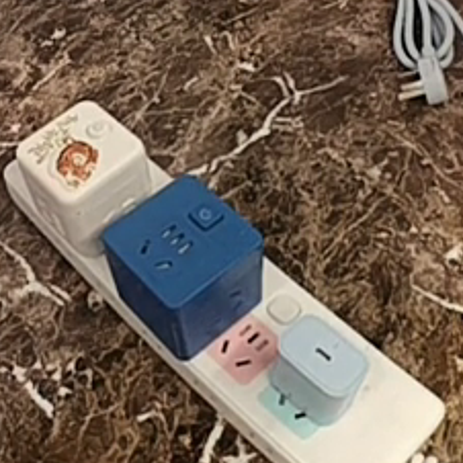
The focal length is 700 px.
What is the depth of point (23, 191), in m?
0.427
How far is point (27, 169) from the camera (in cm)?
36.4
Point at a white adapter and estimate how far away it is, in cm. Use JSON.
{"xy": [80, 160], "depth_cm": 36.4}
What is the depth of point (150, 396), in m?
0.374
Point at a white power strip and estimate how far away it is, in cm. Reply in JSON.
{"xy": [394, 433], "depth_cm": 33.3}
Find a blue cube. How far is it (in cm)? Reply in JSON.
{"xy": [183, 261], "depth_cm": 32.7}
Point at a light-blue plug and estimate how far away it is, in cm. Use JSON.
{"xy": [318, 365], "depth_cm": 31.1}
